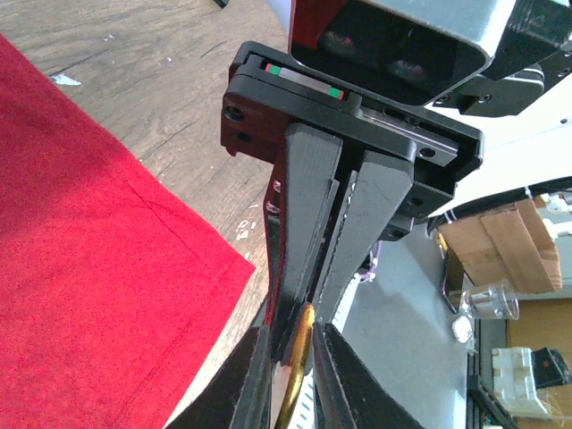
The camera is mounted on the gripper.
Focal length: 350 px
1. dist the point at 486,44 to the point at 367,120 in cm? Number only.
6.2
2. The point at 72,63 and the point at 258,187: which one is nearer to the camera?
point at 72,63
3. which is nearer, the point at 433,124 or the point at 231,371
point at 231,371
